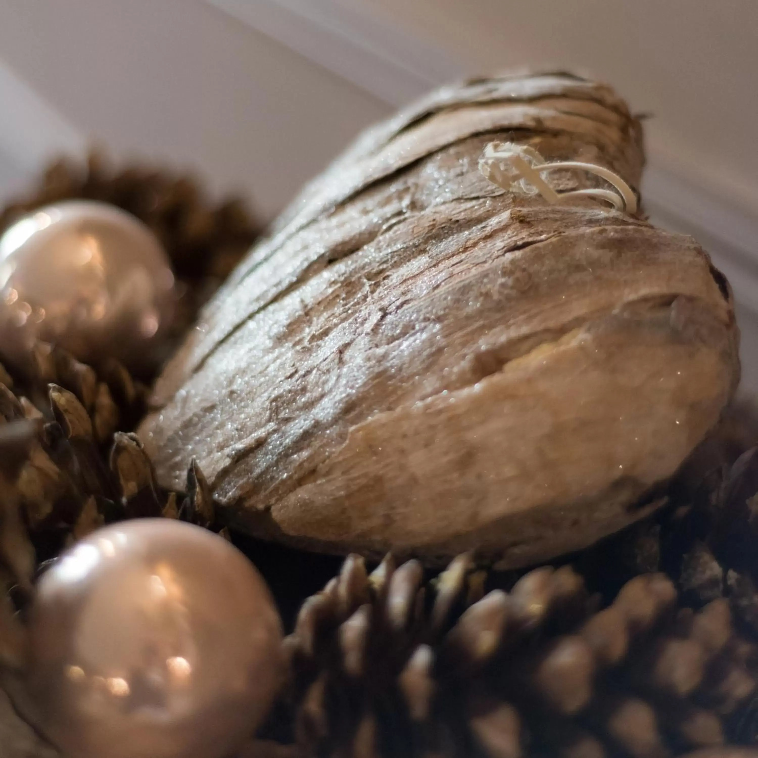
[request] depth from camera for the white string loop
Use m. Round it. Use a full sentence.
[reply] The photo places the white string loop at a depth of 0.15 meters.
